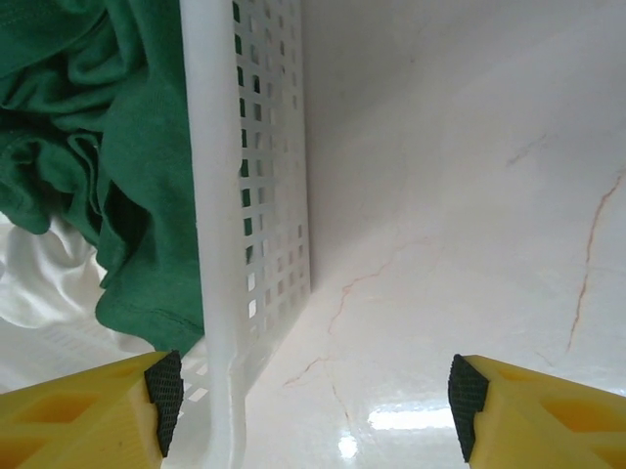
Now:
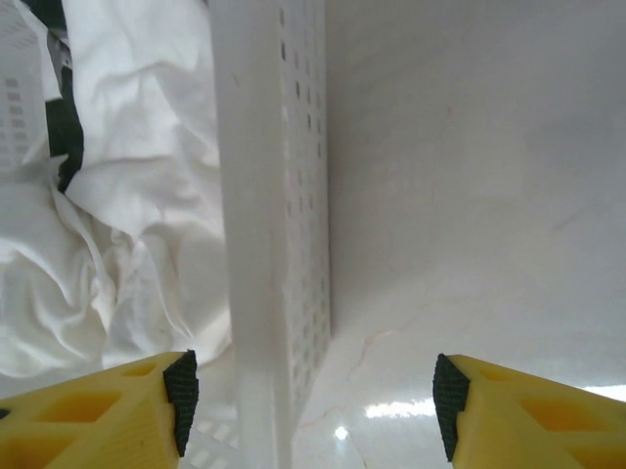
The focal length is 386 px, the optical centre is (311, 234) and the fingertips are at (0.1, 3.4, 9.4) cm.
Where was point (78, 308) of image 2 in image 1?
[78, 261]
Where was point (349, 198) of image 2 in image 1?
[326, 151]
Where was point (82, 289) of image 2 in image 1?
[81, 245]
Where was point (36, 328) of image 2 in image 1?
[39, 279]
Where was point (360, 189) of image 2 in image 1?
[335, 140]
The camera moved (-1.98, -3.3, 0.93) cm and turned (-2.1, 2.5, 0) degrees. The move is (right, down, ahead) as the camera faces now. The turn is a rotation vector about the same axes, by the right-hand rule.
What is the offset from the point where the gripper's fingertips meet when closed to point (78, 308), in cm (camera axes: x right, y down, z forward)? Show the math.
In image 1: (78, 261)
Lens distortion: small
With the camera's turn undone = (78, 261) rotated by (2.1, -2.5, 0) degrees = (55, 247)
Disparity in y = 247 - 308 = -61 px
Pixels from centre = 247 - 234 = 13 px
Depth = (focal length * move down - pixels from centre * move ahead) / disparity = (386 * (-3.3) - 13 * 0.93) / (-61) = (-1273.8 - 12.09) / (-61) = -1285.89 / (-61) = 21.1 cm
Right of the camera = (x - centre x) * depth / focal length = (78 - 311) * 21.1 / 386 = -12.7 cm
Down from the camera = (y - centre y) * depth / focal length = (308 - 234) * 21.1 / 386 = 4.0 cm
Offset = (right, down, depth) - fingertips = (-12.7, 4.0, 21.1) - (0.1, 3.4, 9.4) = (-12.8, 0.6, 11.7) cm
Between the fingers? no
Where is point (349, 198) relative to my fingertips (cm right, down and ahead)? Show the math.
In image 1: (326, 151)
Lens distortion: small
With the camera's turn undone = (326, 151) rotated by (2.1, -2.5, 0) degrees = (309, 136)
Disparity in y = 136 - 198 = -62 px
Pixels from centre = 136 - 234 = -98 px
Depth = (focal length * move down - pixels from centre * move ahead) / disparity = (386 * (-3.3) - (-98) * 0.93) / (-62) = (-1273.8 - (-91.14)) / (-62) = -1182.66 / (-62) = 19.1 cm
Right of the camera = (x - centre x) * depth / focal length = (349 - 311) * 19.1 / 386 = 1.9 cm
Down from the camera = (y - centre y) * depth / focal length = (198 - 234) * 19.1 / 386 = -1.8 cm
Offset = (right, down, depth) - fingertips = (1.9, -1.8, 19.1) - (0.1, 3.4, 9.4) = (1.8, -5.2, 9.7) cm
Between the fingers? no
